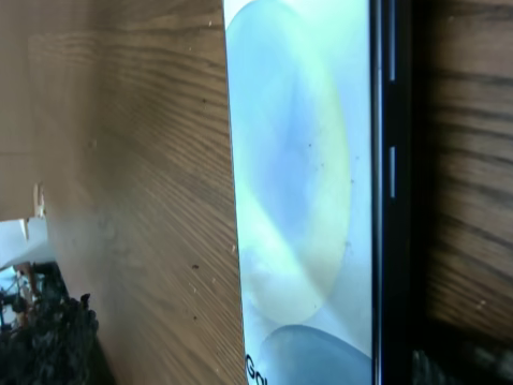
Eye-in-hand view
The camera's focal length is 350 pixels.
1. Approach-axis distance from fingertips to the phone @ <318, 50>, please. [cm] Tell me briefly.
2.3 centimeters forward.
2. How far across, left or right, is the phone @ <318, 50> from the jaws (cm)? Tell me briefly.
Maybe 2.2 centimeters to the right.
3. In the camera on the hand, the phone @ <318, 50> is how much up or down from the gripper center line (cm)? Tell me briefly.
6.7 centimeters up in the wrist view.
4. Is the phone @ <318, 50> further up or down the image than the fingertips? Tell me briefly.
The phone @ <318, 50> is further up in the image.
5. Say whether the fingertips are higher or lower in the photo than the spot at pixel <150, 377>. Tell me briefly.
In the photo, the fingertips appear higher than the spot at pixel <150, 377>.
